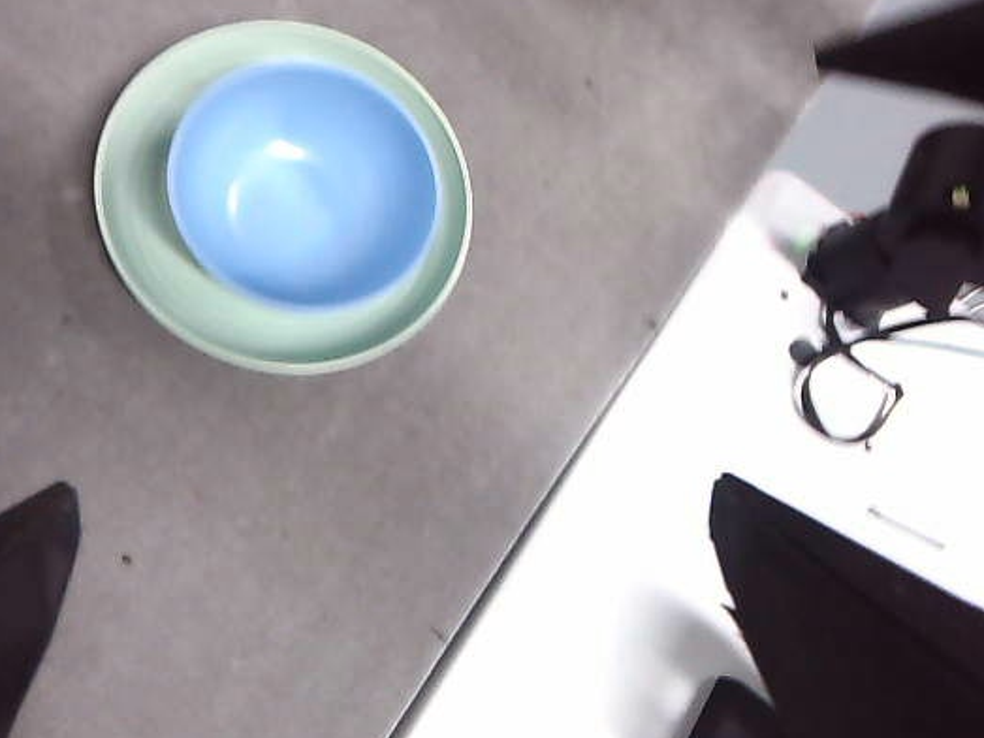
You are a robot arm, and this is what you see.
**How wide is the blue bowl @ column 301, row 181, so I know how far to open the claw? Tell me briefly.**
About 13.9 centimetres.

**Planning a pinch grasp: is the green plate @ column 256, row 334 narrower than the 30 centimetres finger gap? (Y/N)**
Y

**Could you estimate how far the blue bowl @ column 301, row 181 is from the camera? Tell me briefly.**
48.9 centimetres or so.

